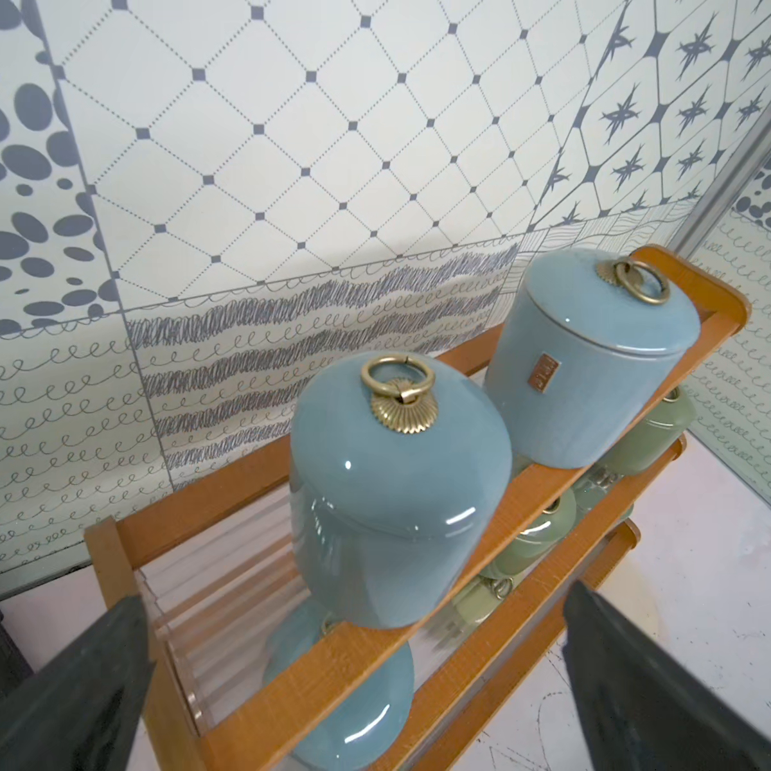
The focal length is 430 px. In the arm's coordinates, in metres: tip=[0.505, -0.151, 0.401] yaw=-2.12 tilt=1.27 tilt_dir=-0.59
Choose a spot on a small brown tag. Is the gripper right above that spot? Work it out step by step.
Small brown tag: at (545, 367)
Where the gripper would land: (328, 707)
Offset right in the picture ≈ 0.092 m
Offset up in the picture ≈ 0.115 m
Picture right, in the arm's axes = (cos(yaw), sin(yaw)) = (cos(-2.12), sin(-2.12)) = (-0.522, -0.853)
Picture up, in the arm's axes = (-sin(yaw), cos(yaw)) = (0.853, -0.522)
Move = offset right × picture right + offset up × picture up = 0.092 × (-0.522, -0.853) + 0.115 × (0.853, -0.522) = (0.050, -0.139) m
Target = tip + move = (0.505, -0.151) + (0.050, -0.139) = (0.555, -0.290) m
Length of the move = √(0.050² + (-0.139)²) = 0.148 m
Lined up (within 0.02 m)? 0.148 ≥ 0.02, so no
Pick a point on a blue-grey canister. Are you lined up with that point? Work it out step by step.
Blue-grey canister: at (353, 737)
Where the gripper would land: (328, 707)
Offset right in the picture ≈ 0.017 m
Offset up in the picture ≈ 0.000 m
Picture right, in the arm's axes = (cos(yaw), sin(yaw)) = (cos(-2.12), sin(-2.12)) = (-0.522, -0.853)
Picture up, in the arm's axes = (-sin(yaw), cos(yaw)) = (0.853, -0.522)
Move = offset right × picture right + offset up × picture up = 0.017 × (-0.522, -0.853) + 0.000 × (0.853, -0.522) = (-0.009, -0.015) m
Target = tip + move = (0.505, -0.151) + (-0.009, -0.015) = (0.496, -0.166) m
Length of the move = √((-0.009)² + (-0.015)²) = 0.017 m
Lined up (within 0.02 m)? 0.017 < 0.02, so yes
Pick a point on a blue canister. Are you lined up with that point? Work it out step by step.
Blue canister: at (601, 325)
Where the gripper would land: (328, 707)
Offset right in the picture ≈ 0.106 m
Offset up in the picture ≈ 0.114 m
Picture right, in the arm's axes = (cos(yaw), sin(yaw)) = (cos(-2.12), sin(-2.12)) = (-0.522, -0.853)
Picture up, in the arm's axes = (-sin(yaw), cos(yaw)) = (0.853, -0.522)
Move = offset right × picture right + offset up × picture up = 0.106 × (-0.522, -0.853) + 0.114 × (0.853, -0.522) = (0.042, -0.150) m
Target = tip + move = (0.505, -0.151) + (0.042, -0.150) = (0.547, -0.301) m
Length of the move = √(0.042² + (-0.150)²) = 0.156 m
Lined up (within 0.02 m)? 0.156 ≥ 0.02, so no
